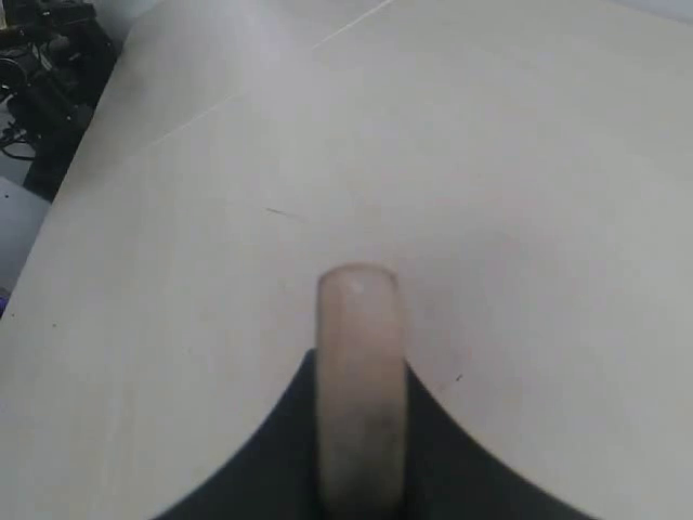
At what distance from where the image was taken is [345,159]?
504mm

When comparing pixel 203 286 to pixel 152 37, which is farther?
pixel 152 37

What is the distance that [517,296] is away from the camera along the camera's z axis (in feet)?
0.993

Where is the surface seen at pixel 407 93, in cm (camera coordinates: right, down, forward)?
(6.4, -14.7, 54.2)

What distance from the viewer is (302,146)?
0.566m

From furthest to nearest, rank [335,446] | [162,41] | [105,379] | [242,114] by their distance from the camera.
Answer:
[162,41] → [242,114] → [105,379] → [335,446]

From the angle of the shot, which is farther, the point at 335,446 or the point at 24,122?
the point at 24,122

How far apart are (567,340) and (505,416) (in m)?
0.051

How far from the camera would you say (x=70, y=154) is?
3.812 feet

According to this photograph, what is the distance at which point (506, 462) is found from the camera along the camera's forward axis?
0.789ft

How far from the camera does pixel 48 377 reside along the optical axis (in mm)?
475

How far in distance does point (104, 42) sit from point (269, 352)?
5.111 ft

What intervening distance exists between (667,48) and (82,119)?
3.522 feet

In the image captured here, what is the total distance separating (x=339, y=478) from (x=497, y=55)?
1.669 ft

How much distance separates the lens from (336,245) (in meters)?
0.414

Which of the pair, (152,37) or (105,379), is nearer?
(105,379)

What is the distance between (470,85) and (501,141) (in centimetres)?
10.5

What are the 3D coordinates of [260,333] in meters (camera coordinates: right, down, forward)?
(-0.060, 0.067, 0.381)

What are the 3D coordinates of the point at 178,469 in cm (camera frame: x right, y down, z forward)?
(-10.1, 13.9, 32.6)

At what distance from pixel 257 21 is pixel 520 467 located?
0.990 m

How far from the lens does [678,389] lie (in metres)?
0.230

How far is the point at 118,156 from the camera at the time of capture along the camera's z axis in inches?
33.15

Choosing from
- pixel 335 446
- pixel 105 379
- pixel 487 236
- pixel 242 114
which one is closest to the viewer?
pixel 335 446
